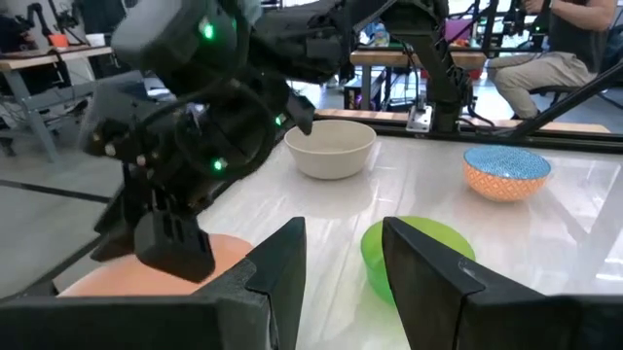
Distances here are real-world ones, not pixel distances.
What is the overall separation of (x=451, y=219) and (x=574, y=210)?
0.187 meters

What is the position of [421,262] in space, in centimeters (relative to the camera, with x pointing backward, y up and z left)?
(-7.4, -2.0, -2.5)

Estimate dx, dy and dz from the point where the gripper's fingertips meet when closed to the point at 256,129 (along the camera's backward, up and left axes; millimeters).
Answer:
(-93, 50, 47)

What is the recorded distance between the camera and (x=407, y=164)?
613 mm

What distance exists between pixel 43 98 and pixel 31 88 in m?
0.124

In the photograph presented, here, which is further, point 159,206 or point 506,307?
point 159,206

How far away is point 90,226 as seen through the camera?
5.689ft

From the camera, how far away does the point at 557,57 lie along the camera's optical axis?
1.774 metres

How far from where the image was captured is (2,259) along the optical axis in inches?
60.31

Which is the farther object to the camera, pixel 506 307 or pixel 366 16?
pixel 366 16

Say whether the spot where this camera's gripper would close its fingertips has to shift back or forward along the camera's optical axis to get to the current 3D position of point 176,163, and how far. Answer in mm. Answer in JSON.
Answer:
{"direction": "forward", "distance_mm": 78}

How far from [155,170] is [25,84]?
2960mm

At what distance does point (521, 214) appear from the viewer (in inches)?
18.16

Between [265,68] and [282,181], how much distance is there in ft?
1.170

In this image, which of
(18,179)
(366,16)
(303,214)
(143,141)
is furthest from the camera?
(18,179)

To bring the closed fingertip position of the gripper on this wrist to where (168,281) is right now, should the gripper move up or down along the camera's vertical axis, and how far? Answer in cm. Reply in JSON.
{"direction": "down", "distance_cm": 7.7}

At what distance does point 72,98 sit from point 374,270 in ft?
9.796

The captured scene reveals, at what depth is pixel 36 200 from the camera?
1997 mm

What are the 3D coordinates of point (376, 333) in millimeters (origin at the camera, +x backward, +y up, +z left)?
(-306, -153, -60)

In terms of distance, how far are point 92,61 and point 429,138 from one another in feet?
9.604

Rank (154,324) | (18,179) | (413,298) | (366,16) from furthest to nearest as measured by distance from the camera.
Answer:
1. (18,179)
2. (366,16)
3. (413,298)
4. (154,324)

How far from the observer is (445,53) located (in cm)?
56.7

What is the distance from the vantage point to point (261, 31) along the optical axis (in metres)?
0.222

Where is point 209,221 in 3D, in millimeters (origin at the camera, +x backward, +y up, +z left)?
(-478, -66, 159)

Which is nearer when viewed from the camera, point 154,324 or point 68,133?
point 154,324

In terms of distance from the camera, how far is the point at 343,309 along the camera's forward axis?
0.332m

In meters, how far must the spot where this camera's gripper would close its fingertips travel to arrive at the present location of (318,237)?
0.330
